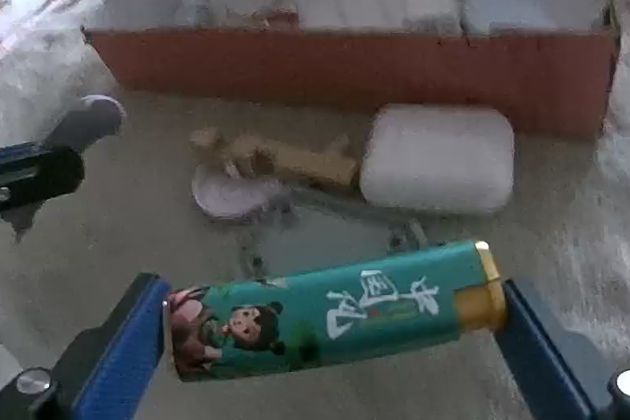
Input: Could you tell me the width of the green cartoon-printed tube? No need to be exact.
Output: 2 centimetres
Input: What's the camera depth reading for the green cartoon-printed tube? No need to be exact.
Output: 11 centimetres
